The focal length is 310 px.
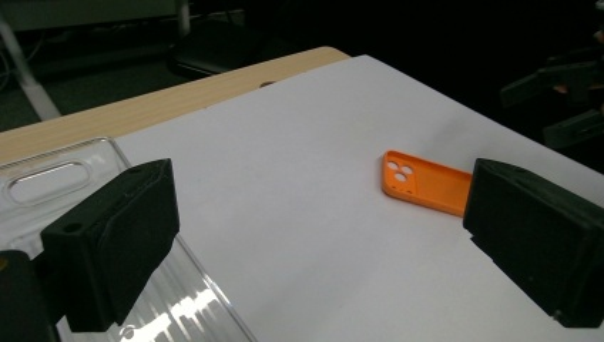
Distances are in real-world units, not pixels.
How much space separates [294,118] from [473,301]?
30.3 centimetres

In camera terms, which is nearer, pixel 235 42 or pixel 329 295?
pixel 329 295

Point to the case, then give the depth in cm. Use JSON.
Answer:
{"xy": [428, 184], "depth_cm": 38.9}

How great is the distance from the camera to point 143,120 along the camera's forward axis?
0.41m

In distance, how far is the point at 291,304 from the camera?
0.829 feet

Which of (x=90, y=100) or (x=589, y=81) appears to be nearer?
(x=589, y=81)

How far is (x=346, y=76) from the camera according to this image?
22.37 inches

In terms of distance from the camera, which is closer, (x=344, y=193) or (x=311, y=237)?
(x=311, y=237)

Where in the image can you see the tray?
(50, 177)

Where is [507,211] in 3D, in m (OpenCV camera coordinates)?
(0.052, 0.010, 0.078)

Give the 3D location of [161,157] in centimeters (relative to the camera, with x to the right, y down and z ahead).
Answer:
(-15.6, -1.5, 34.2)

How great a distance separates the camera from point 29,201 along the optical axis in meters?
0.26

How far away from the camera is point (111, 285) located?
6.3cm

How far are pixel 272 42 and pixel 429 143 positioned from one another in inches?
26.79

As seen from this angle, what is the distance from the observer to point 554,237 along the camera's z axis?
66 millimetres

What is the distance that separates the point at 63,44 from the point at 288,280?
2.03 m

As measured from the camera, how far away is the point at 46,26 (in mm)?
1280

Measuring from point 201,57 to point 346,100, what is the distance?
635 millimetres

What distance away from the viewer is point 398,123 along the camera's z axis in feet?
1.59
